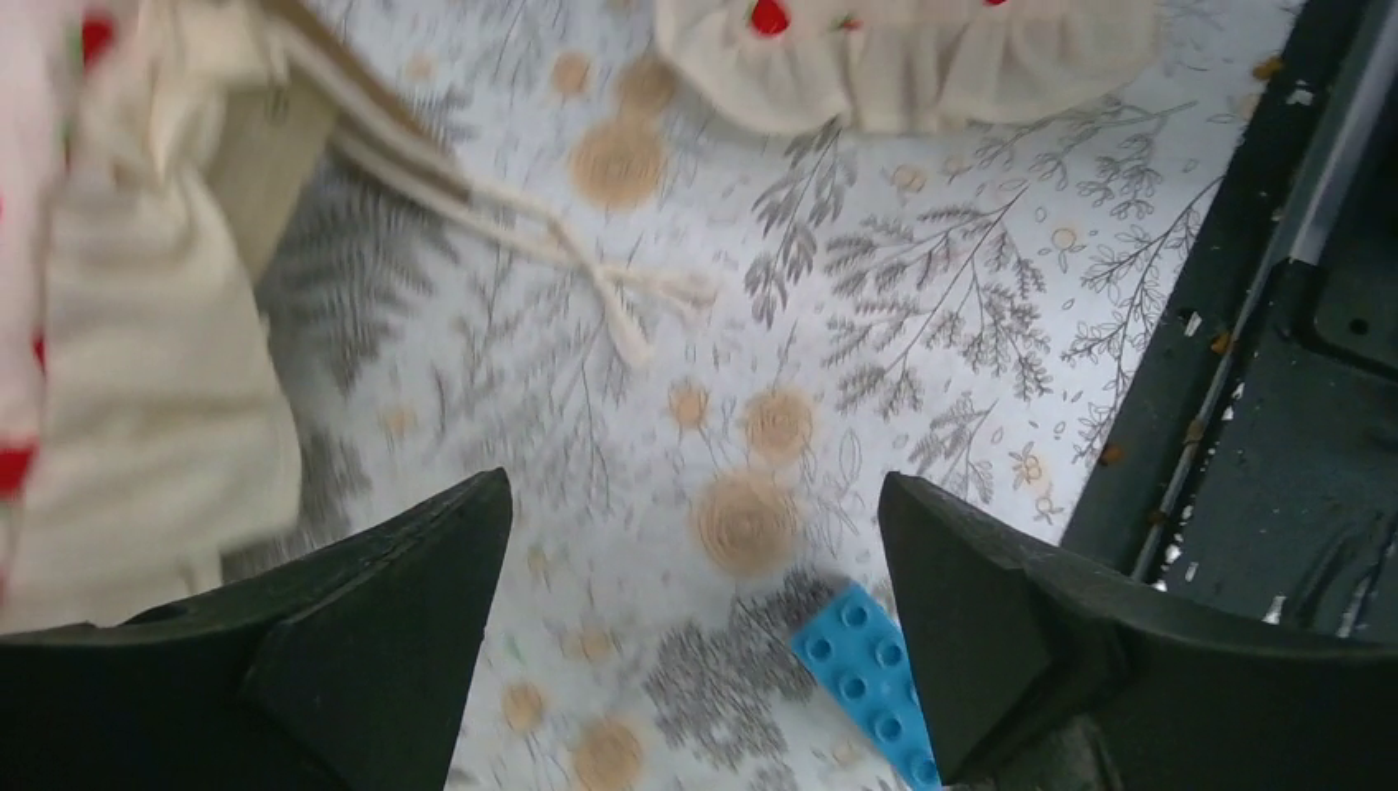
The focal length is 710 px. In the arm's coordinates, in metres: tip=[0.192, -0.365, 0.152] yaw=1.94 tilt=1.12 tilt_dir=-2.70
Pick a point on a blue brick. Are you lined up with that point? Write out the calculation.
Blue brick: at (851, 650)
Going straight down, the gripper lands at: (751, 533)
Gap right in the picture ≈ 0.036 m
Gap up in the picture ≈ -0.041 m
Picture right, in the arm's axes = (cos(yaw), sin(yaw)) = (cos(1.94), sin(1.94)) = (-0.361, 0.933)
Picture up, in the arm's axes = (-sin(yaw), cos(yaw)) = (-0.933, -0.361)
Move = gap right × picture right + gap up × picture up = 0.036 × (-0.361, 0.933) + (-0.041) × (-0.933, -0.361) = (0.025, 0.048) m
New position = tip + move = (0.192, -0.365) + (0.025, 0.048) = (0.217, -0.317) m
Distance to move = √(0.025² + 0.048²) = 0.054 m
Lined up (within 0.02 m)? 0.054 ≥ 0.02, so no
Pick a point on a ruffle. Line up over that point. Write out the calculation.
Ruffle: at (978, 61)
Going straight down, the gripper lands at: (751, 533)
Gap right in the picture ≈ 0.098 m
Gap up in the picture ≈ 0.183 m
Picture right, in the arm's axes = (cos(yaw), sin(yaw)) = (cos(1.94), sin(1.94)) = (-0.361, 0.933)
Picture up, in the arm's axes = (-sin(yaw), cos(yaw)) = (-0.933, -0.361)
Move = gap right × picture right + gap up × picture up = 0.098 × (-0.361, 0.933) + 0.183 × (-0.933, -0.361) = (-0.206, 0.025) m
New position = tip + move = (0.192, -0.365) + (-0.206, 0.025) = (-0.014, -0.340) m
Distance to move = √((-0.206)² + 0.025²) = 0.208 m
Lined up before moving (within 0.02 m)? 0.208 ≥ 0.02, so no
